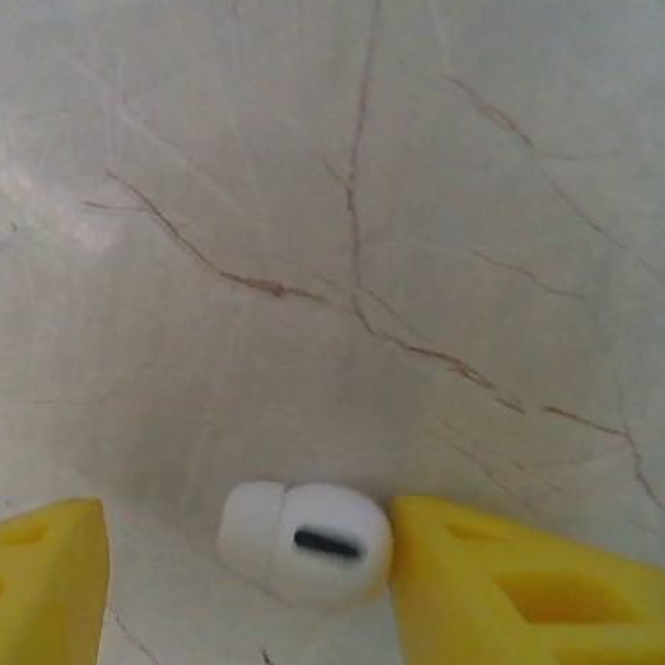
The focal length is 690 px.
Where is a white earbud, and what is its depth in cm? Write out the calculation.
Location: (307, 544)
Opposite edges: (219, 541), (390, 546)
Size in pixels = √((390 − 219)² + (546 − 541)²) = 171 px
Physical size ≈ 2.2 cm
Distance from the camera = focal length × physical size ÷ size in pixels = 690 × 2.2 ÷ 171 = 8.9 cm
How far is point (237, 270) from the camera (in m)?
0.08
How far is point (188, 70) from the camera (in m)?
0.07
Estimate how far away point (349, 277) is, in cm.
8.0
